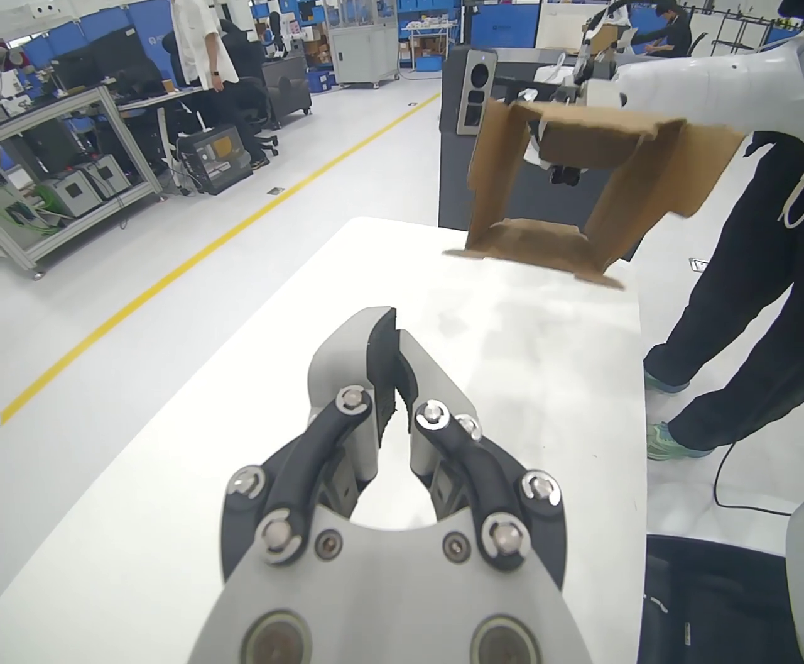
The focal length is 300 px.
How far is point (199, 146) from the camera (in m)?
2.322
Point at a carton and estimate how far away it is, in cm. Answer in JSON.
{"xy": [635, 184], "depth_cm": 15.9}
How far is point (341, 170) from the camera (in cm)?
261.8
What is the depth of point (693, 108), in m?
0.273
